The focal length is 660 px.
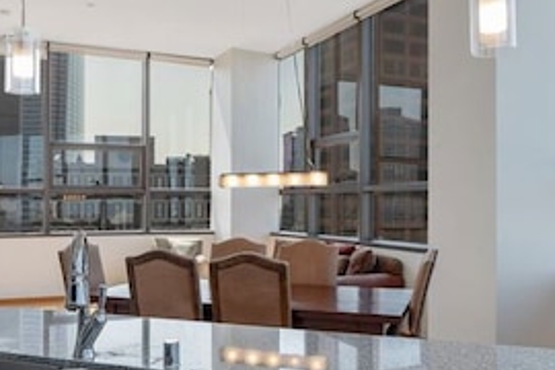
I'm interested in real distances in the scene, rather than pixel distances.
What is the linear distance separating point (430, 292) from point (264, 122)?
4.39 meters

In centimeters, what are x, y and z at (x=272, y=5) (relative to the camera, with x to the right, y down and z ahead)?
(-5, -174, 645)

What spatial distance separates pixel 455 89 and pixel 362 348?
275cm

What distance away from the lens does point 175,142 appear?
8.79 meters

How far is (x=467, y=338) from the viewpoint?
4099 millimetres

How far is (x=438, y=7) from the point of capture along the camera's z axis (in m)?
4.39

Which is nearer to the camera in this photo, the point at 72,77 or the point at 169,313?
the point at 169,313

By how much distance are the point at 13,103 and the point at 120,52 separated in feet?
4.74

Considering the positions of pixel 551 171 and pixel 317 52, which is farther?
pixel 317 52

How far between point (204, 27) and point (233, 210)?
2.25 meters

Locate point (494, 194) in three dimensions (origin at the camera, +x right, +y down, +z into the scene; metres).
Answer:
(1.27, 0.06, 3.88)

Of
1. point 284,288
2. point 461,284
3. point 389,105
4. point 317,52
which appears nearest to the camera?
point 284,288

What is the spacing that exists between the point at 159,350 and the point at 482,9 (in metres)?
1.52

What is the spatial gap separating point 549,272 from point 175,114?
593 cm

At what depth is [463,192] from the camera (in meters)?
4.13

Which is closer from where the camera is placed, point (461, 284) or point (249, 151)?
point (461, 284)

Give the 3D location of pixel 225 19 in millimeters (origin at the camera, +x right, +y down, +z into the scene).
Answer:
(-551, -1740, 6993)

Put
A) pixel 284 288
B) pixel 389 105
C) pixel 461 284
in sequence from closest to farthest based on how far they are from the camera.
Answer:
pixel 284 288, pixel 461 284, pixel 389 105

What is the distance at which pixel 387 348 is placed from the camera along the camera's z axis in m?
1.86

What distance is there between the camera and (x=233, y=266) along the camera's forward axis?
3351 millimetres

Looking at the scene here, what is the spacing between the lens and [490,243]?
389 centimetres

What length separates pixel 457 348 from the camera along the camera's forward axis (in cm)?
185

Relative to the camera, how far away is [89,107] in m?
8.39
